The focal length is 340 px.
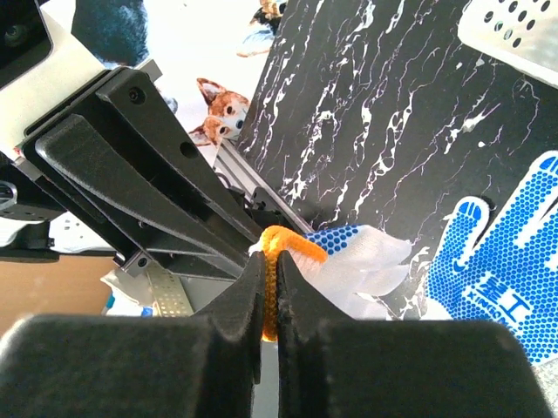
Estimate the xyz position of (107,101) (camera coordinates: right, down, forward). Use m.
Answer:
(-0.075, -0.049, 0.148)

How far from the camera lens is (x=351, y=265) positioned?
0.188 meters

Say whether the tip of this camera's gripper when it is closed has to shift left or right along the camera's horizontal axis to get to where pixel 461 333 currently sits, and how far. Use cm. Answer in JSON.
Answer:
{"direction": "right", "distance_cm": 2.0}

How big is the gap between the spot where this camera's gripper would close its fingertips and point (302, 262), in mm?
18

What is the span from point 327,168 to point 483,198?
0.723ft

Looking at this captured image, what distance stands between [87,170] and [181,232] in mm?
47

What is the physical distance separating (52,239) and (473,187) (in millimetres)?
526

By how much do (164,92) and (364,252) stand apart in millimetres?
615

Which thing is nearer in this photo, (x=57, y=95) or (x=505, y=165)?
(x=57, y=95)

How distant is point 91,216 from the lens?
0.174m

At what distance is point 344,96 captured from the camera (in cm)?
48.1

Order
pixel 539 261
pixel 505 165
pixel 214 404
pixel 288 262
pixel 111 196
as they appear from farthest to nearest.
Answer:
pixel 505 165
pixel 539 261
pixel 111 196
pixel 288 262
pixel 214 404

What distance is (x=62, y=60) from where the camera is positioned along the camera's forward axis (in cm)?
15.0

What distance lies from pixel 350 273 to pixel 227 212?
75 millimetres

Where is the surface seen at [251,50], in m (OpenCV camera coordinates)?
(-0.059, -0.342, 0.714)

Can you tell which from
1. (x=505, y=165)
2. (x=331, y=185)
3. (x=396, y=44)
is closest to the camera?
(x=505, y=165)

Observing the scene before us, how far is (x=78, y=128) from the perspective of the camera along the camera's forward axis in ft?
0.453

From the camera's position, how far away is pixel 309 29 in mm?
567

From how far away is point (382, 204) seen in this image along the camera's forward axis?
1.339ft

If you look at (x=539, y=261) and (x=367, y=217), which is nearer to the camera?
(x=539, y=261)

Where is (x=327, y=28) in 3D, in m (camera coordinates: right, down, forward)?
(0.074, -0.288, 0.529)

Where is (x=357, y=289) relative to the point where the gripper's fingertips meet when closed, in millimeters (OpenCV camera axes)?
(46, 23, 41)

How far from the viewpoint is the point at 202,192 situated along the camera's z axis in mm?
162

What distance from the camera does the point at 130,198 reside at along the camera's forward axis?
5.88 inches

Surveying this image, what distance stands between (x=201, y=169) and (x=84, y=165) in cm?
5.0

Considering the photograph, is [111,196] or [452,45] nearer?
[111,196]

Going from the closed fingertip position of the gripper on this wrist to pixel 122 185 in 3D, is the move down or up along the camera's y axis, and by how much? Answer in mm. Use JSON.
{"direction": "up", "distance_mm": 31}
